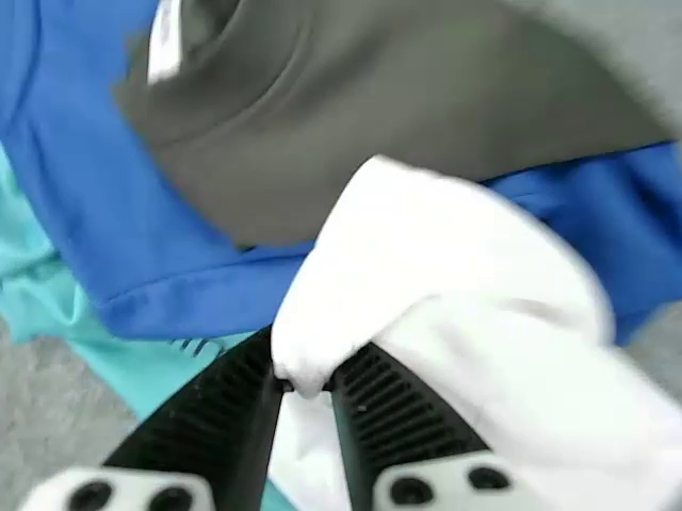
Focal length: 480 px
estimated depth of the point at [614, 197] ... 170 mm
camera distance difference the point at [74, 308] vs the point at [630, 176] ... 32 mm
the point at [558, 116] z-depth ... 161 mm
